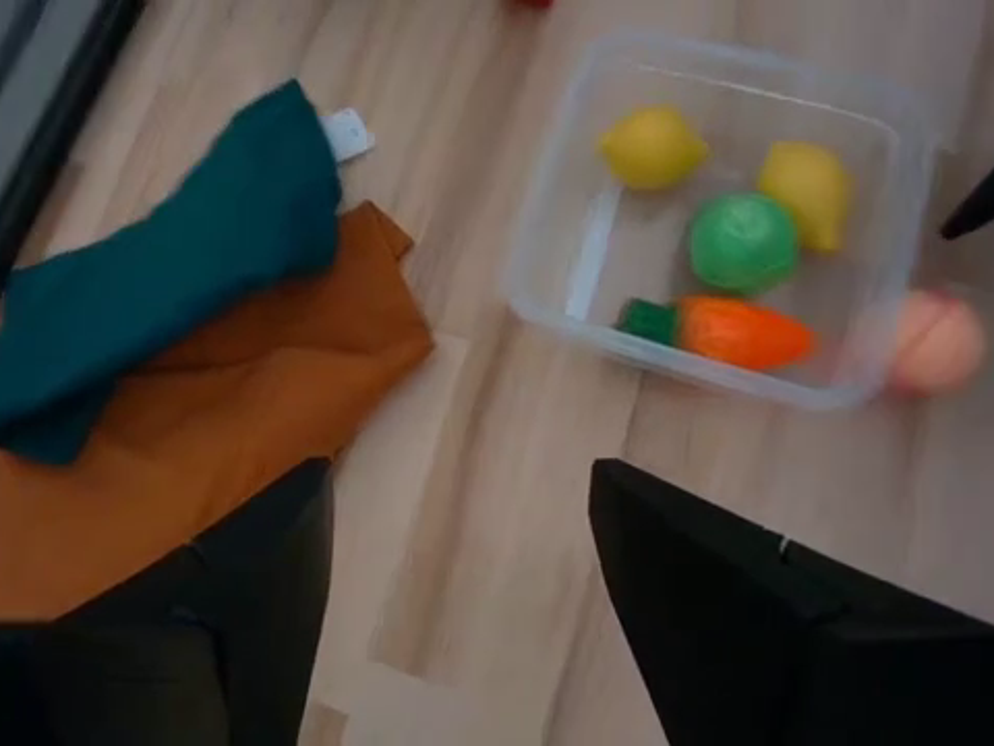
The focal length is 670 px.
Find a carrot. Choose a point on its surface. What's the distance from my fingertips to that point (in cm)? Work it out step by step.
Where the fingertips would meet: pixel (466, 496), depth: about 11.0 cm
Carrot: pixel (744, 332), depth: about 31.9 cm
Ahead = object depth - fingertip depth = 31.9 - 11.0 = 20.9 cm
Right of the fingertips: about 15.3 cm
Down from the fingertips: about -4.1 cm
Straight-line distance = sqrt(ahead^2 + right^2 + down^2) = sqrt(20.9^2 + 15.3^2 + (-4.1)^2) = 26.2 cm
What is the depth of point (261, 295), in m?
0.386
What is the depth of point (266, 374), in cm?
36.4
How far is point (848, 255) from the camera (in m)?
0.358
